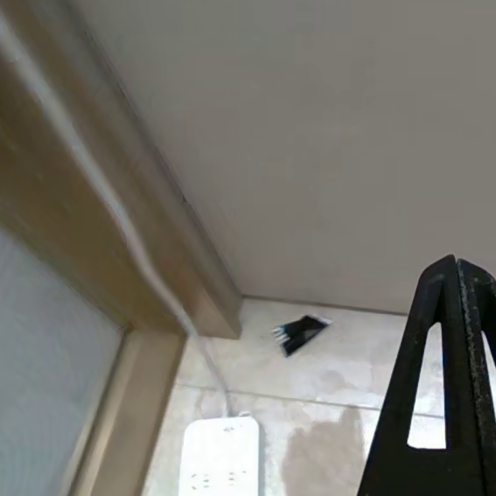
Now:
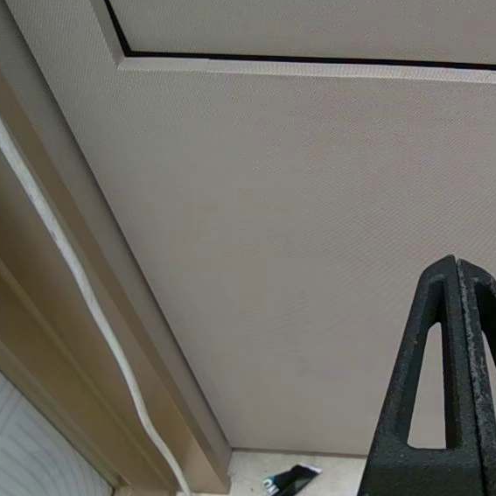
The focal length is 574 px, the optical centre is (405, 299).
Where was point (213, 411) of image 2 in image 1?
[222, 259]
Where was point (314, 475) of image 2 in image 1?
[324, 326]
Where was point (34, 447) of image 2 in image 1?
[38, 291]
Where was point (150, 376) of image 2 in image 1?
[152, 223]
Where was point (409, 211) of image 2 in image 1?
[439, 51]
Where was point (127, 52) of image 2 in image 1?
out of view
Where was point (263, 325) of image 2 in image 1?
[271, 174]
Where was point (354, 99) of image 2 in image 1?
out of view
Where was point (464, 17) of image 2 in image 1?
out of view
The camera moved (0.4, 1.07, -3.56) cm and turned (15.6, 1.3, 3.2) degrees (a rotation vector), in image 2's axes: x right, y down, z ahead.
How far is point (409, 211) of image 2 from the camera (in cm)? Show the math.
Same point in image 1: (439, 51)
Lens distortion: small
Corrected for the turn = (439, 51) rotated by (-15.6, -1.3, -3.2) degrees = (415, 220)
Shift in y = 220 - 211 = 9 px, too small to triangulate
Depth by eye ≈ 42.4 cm
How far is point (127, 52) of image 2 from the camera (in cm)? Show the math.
Same point in image 1: out of view, so can't triangulate
Depth by eye ≈ 35.5 cm
